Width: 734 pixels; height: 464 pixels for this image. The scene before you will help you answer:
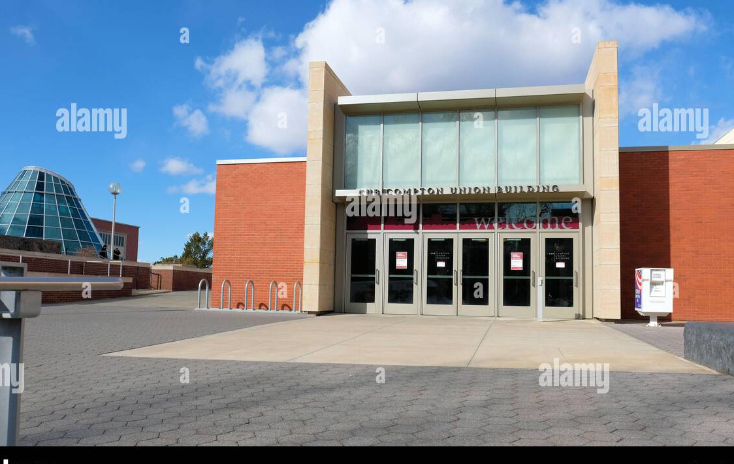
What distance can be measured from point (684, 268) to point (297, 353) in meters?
11.0

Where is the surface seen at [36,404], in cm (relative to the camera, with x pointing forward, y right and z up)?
(471, -267, -139)

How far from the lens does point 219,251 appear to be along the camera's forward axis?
17299 millimetres

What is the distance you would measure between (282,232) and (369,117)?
4.15 metres

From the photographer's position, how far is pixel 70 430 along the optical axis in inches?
155

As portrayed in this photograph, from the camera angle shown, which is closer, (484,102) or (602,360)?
(602,360)

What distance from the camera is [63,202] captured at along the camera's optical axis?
1969 inches

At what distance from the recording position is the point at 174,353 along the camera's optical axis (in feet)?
25.8

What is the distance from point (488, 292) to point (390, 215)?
339 centimetres

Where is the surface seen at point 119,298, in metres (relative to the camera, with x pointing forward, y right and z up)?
(24.01, -10.21, -2.73)

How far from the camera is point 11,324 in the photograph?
2574 millimetres

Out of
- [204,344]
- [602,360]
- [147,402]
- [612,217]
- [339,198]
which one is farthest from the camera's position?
[339,198]

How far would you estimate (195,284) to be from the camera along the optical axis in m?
35.7

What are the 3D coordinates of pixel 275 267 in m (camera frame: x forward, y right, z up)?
(16.83, -2.66, -1.04)

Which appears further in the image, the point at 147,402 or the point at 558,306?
the point at 558,306

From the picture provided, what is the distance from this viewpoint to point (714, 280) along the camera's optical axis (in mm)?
14022

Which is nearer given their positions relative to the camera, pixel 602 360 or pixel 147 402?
pixel 147 402

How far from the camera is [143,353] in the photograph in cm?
780

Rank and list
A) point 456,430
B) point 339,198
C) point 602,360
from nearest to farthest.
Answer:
point 456,430
point 602,360
point 339,198

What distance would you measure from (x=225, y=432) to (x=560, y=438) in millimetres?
2247

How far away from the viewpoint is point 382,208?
1602cm

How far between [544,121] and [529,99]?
2.60ft

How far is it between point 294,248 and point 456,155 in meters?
5.33
